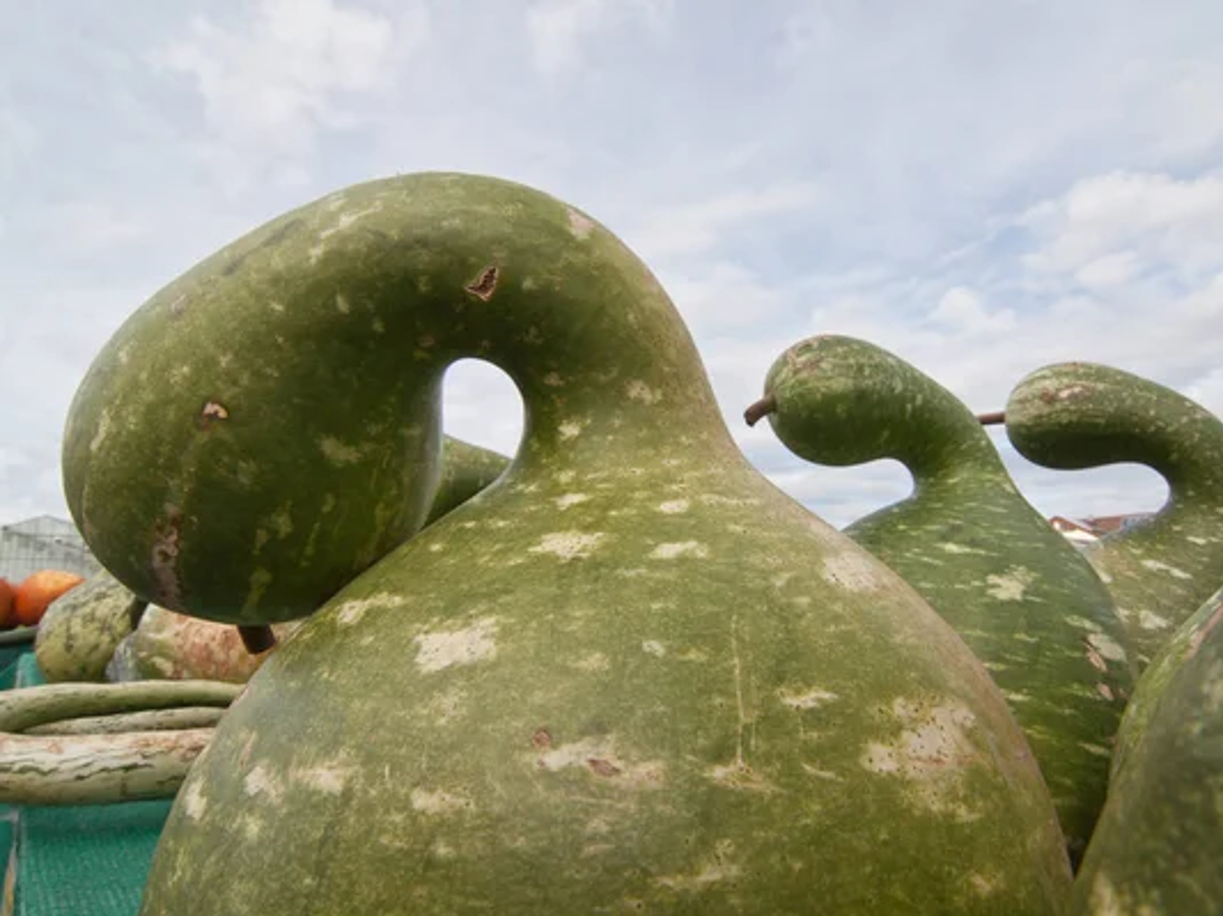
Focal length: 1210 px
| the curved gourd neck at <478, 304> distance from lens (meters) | 0.398 |
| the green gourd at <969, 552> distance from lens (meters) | 0.554 |
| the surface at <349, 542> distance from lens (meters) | 0.423 |
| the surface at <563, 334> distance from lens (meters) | 0.405 |
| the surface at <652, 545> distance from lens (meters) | 0.351 |
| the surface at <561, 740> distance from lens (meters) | 0.307 |
